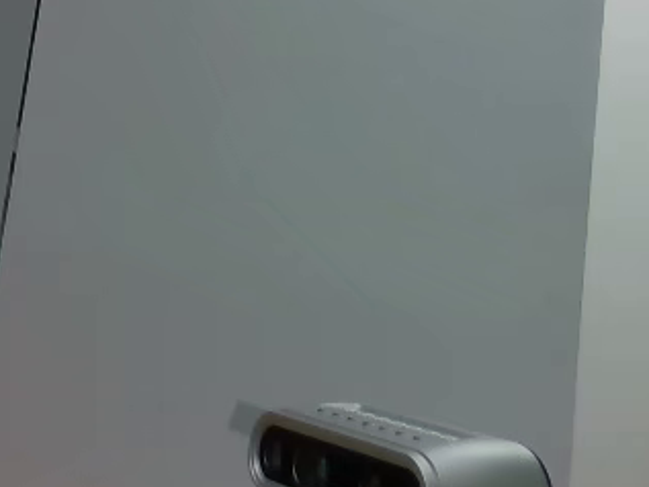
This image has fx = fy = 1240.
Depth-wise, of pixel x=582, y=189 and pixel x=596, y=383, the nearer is pixel x=582, y=189.
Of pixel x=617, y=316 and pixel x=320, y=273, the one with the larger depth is pixel x=617, y=316.
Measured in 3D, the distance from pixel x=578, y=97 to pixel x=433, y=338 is 18.4 centimeters.
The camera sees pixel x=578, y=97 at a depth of 82.5 centimeters.
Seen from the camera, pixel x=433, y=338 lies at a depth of 82.2 centimeters.
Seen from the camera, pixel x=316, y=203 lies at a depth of 84.4 centimeters.
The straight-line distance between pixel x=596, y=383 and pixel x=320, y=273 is 186.8 centimeters.
